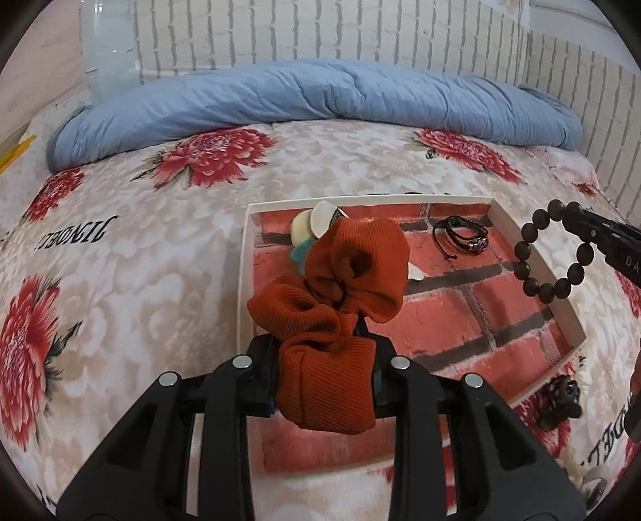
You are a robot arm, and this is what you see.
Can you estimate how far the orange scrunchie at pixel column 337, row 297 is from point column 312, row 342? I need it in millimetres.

Around 20 mm, point to point.

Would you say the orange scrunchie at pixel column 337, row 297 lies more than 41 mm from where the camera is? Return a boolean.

True

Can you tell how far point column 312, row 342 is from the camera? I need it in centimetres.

Close to 9 cm.

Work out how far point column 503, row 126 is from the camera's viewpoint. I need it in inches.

It's about 21 in away.

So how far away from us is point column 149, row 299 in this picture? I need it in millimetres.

Close to 198 mm.

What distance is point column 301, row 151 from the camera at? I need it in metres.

The camera is 0.41 m from point column 301, row 151.

